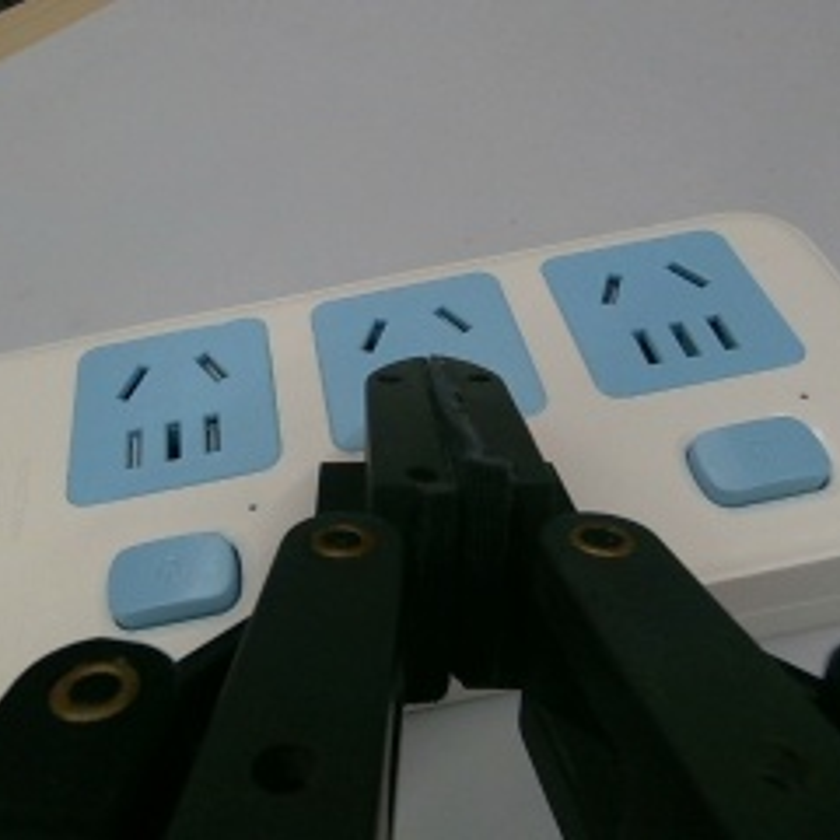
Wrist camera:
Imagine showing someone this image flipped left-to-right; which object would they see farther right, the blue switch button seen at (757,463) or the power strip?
the power strip
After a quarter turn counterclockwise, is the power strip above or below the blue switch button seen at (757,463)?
below
